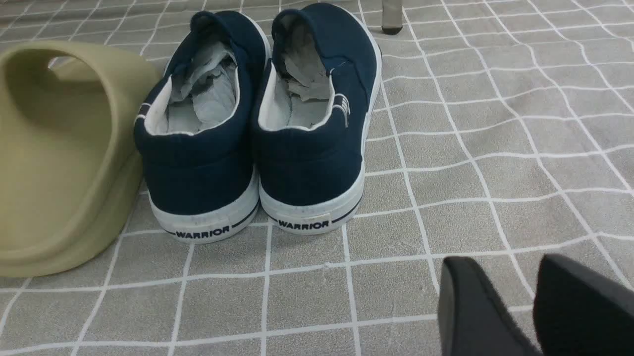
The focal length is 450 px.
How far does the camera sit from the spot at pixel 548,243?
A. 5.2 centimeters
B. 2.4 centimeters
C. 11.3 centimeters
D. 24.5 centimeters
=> D
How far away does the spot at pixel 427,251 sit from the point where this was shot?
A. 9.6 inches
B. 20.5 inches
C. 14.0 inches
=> A
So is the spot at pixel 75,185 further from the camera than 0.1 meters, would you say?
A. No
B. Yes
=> B
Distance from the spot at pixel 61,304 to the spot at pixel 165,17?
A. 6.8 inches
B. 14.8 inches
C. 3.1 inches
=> B
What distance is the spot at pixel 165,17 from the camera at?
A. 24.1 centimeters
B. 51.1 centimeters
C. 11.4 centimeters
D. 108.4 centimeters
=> B
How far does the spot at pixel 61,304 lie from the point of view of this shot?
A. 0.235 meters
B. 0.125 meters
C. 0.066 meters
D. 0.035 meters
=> A
